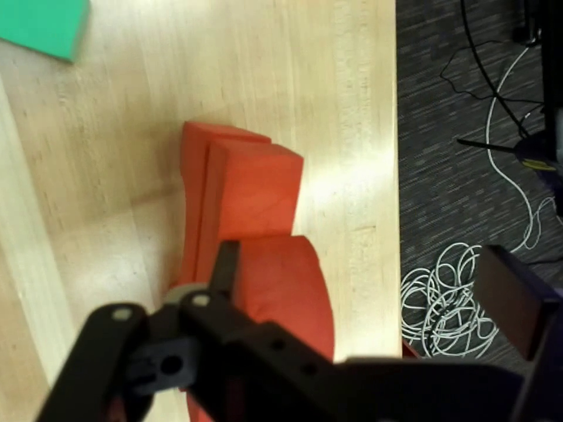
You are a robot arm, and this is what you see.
what's the real distance the point at (249, 46) to the point at (350, 257)
Answer in inches.
about 7.1 in
camera to the point at (299, 64) distance pls
Answer in inches.
about 11.7 in
I want to know how far the point at (398, 78) is from the camera. Answer in inches.
about 59.7 in
Work out how far the point at (278, 103) is from the point at (485, 109). Answer in inches.
about 64.6 in
Quick check: how far is the point at (299, 64) from the point at (92, 332), in inches?
about 9.6 in
How much distance separates the camera from the point at (278, 103), in inches?
about 11.8 in
The point at (92, 332) or the point at (350, 257): which one is farther away from the camera?
the point at (350, 257)
What depth would a depth sensor at the camera report for the point at (249, 46), in inches?
about 11.1 in
